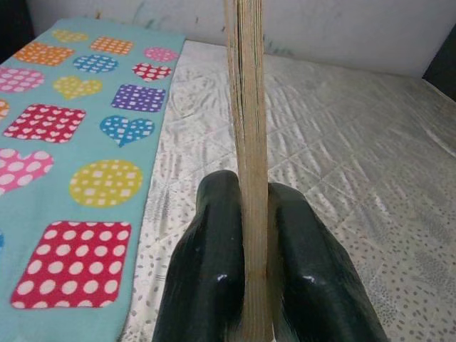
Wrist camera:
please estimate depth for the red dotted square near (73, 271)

Approx. 42.7 cm.

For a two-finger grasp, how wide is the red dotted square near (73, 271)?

Approx. 13.2 cm.

